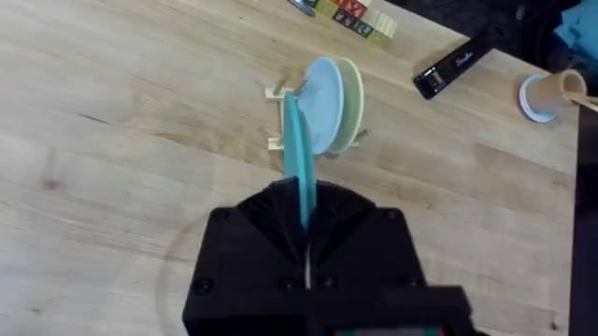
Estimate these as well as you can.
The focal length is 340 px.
less depth (pixel 331,49 vs the cream plate at 352,98): the cream plate at 352,98
distance camera to the pale blue plate at 321,101: 399mm
pixel 34,36-the black stapler at 456,64 closer to camera: pixel 34,36
farther target (pixel 83,287, pixel 149,35): pixel 149,35
